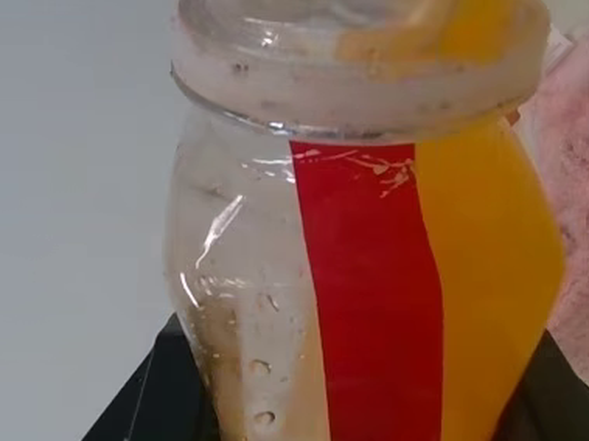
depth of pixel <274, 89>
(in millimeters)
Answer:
It's roughly 61 mm from the lens.
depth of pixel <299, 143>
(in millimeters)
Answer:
It's roughly 62 mm from the lens.
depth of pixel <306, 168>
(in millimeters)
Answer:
It's roughly 61 mm from the lens.
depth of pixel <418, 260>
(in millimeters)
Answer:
It's roughly 58 mm from the lens.
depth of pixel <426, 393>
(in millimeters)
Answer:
It's roughly 62 mm from the lens.
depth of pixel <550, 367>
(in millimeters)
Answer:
It's roughly 68 mm from the lens.
